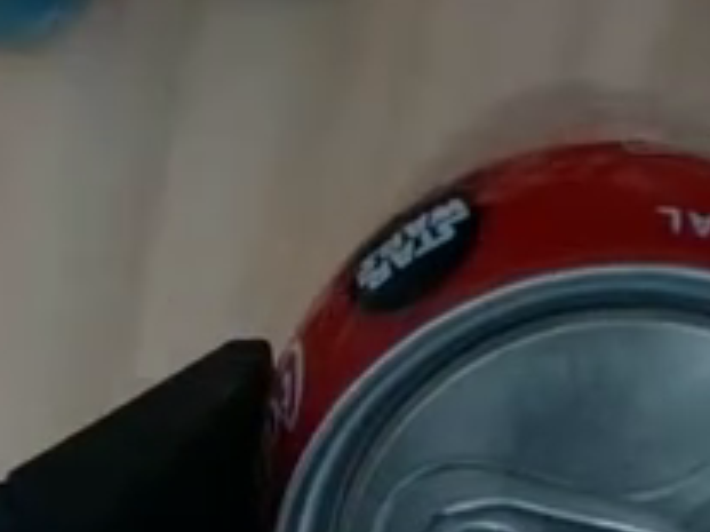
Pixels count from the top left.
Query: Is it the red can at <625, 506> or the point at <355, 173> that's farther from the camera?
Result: The point at <355, 173>
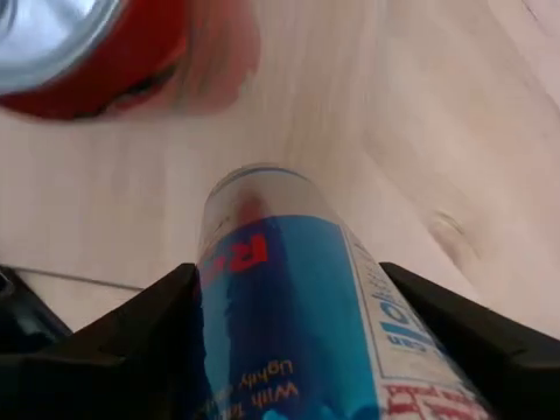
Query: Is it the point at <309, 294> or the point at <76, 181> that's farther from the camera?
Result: The point at <76, 181>
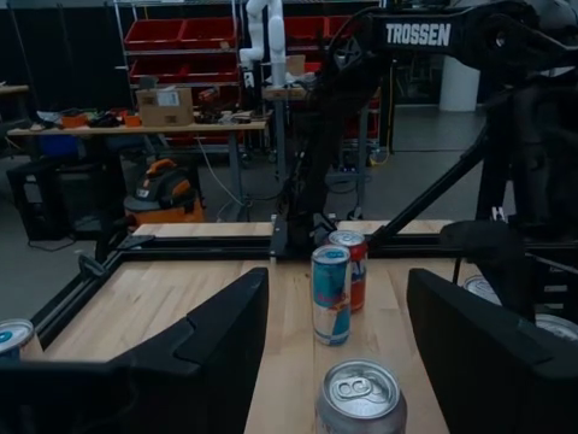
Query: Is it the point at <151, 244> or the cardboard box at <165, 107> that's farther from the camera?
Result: The cardboard box at <165, 107>
